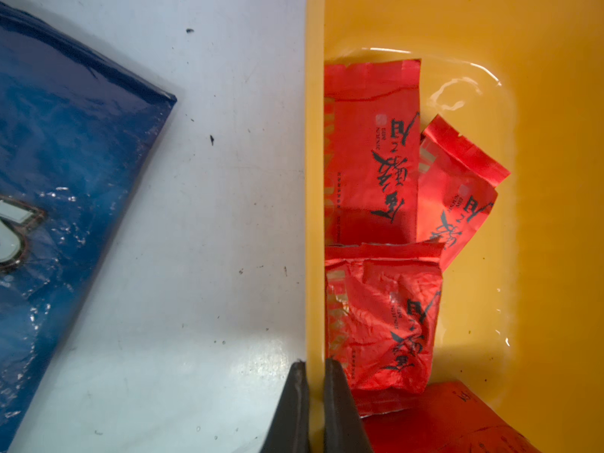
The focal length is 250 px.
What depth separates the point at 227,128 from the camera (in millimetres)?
131

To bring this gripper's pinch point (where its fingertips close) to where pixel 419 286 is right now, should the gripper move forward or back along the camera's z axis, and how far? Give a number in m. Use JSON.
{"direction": "forward", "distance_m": 0.028}

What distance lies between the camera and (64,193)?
108mm

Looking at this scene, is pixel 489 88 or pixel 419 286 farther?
pixel 489 88

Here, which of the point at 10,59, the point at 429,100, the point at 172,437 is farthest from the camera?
the point at 429,100

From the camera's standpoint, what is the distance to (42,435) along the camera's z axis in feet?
0.38

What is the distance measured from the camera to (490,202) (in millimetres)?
139

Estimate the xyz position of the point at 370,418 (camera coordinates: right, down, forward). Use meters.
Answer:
(0.038, 0.100, 0.142)

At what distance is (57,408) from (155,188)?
105 millimetres

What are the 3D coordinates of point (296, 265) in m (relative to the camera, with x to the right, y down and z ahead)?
(-0.003, 0.021, 0.143)

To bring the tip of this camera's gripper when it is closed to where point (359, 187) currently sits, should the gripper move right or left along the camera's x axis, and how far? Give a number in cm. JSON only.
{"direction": "right", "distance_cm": 3.1}

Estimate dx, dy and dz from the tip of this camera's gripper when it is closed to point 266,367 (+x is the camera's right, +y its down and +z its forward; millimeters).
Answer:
(-20, 23, 46)

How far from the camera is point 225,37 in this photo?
5.09 inches

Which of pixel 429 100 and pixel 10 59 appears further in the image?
pixel 429 100

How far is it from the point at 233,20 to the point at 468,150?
0.14 meters

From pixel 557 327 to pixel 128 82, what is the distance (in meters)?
0.26

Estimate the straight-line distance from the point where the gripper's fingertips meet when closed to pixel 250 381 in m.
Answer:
0.06

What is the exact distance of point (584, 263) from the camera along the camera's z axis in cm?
13.9

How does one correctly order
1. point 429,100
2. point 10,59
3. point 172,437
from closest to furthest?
point 10,59
point 172,437
point 429,100

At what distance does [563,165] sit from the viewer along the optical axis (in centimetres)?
14.4

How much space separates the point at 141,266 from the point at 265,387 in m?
0.09

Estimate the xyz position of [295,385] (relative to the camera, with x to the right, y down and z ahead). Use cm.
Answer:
(-0.2, 4.6, 7.8)

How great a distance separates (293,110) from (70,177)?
0.352 ft

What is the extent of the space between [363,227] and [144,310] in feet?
0.39

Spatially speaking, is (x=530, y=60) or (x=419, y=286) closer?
(x=419, y=286)

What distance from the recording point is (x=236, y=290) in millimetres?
136

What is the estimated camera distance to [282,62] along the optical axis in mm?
136
